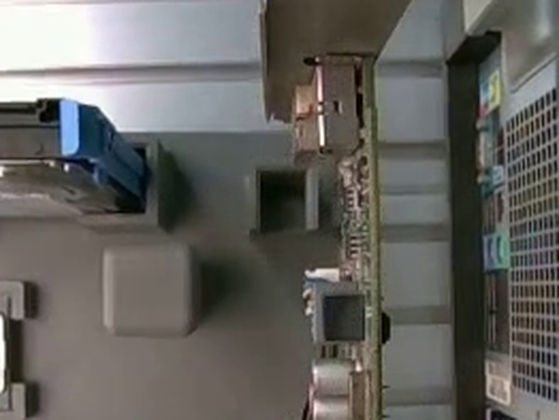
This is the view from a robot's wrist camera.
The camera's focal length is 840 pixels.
> how far away is the surface at (425, 365) from the camera in this shot
The depth is 401 mm.
> Estimate the true distance between the surface at (114, 190) and the surface at (97, 376).
Roughly 114 mm in a straight line.
> The surface at (542, 261) vs the surface at (56, 69): is the first one nearer the camera? Write 1 for yes and 0 for no.
1
> If you measured straight from the surface at (56, 69) to the surface at (506, 79) with a ruler, what would you get?
roughly 210 mm
> Let me check the distance from the surface at (425, 365) to the surface at (542, 261).
My estimate is 110 mm.
> At what distance from the camera does the surface at (506, 79) appear?
Depth: 356 mm.
